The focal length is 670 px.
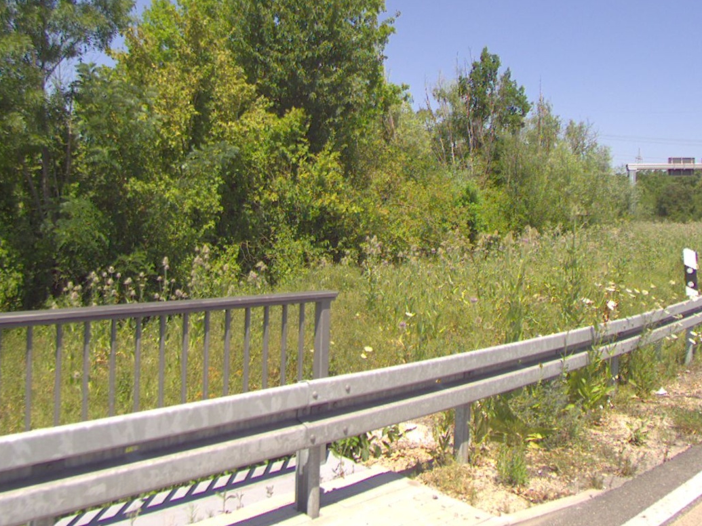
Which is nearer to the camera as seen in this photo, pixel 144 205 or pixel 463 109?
pixel 144 205

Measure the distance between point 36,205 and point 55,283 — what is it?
1.29 metres

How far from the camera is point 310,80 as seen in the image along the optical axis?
16.5 meters

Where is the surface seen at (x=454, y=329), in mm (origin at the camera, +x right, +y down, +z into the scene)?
(1326, 811, 8918)

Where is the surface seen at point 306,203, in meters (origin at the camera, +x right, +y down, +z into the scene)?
(-1.02, -1.30, 14.98)

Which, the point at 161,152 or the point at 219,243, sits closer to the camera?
the point at 161,152

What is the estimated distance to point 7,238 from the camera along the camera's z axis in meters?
9.96

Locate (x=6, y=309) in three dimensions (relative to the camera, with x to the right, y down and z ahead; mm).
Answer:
(-5058, 661, 9569)

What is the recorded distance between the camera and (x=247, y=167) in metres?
16.2

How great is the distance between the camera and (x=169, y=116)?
41.1ft

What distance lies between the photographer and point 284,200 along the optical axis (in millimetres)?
15777

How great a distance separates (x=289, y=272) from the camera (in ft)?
50.1

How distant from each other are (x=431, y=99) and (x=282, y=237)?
31.5 meters

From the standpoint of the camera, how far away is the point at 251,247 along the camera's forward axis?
14.6m

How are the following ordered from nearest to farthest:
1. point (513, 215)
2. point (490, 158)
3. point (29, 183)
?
1. point (29, 183)
2. point (513, 215)
3. point (490, 158)

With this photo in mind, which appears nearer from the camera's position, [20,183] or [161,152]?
[20,183]

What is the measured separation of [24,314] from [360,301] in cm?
529

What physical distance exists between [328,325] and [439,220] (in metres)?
12.4

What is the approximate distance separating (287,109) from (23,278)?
958cm

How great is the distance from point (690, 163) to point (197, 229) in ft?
248

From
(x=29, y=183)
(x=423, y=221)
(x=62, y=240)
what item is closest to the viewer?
(x=62, y=240)

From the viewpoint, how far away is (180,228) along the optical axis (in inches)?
445

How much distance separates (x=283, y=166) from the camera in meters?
16.1
